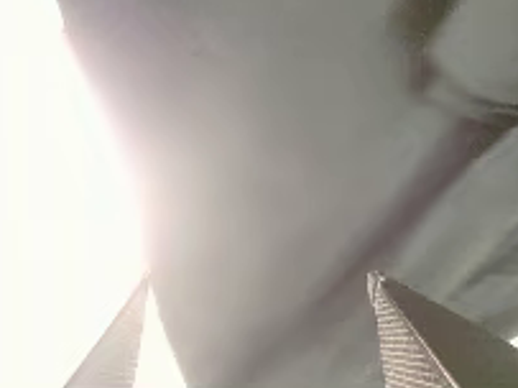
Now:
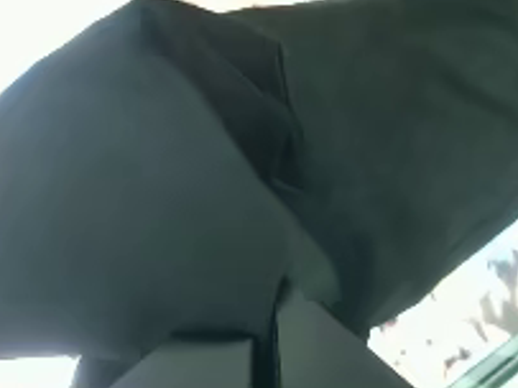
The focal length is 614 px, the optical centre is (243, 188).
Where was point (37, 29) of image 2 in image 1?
out of view
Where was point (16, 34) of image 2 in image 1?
out of view
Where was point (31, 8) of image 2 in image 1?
out of view
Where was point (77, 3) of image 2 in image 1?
out of view
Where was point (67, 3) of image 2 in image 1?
out of view
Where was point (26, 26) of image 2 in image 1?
out of view
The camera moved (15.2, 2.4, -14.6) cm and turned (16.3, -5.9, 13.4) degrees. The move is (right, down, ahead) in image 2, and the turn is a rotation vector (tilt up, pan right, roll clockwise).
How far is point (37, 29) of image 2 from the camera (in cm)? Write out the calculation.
Match in image 1: out of view, so can't triangulate
Depth by eye ≈ 42.3 cm
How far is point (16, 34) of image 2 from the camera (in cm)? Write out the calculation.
Match in image 1: out of view, so can't triangulate
Depth by eye ≈ 41.7 cm
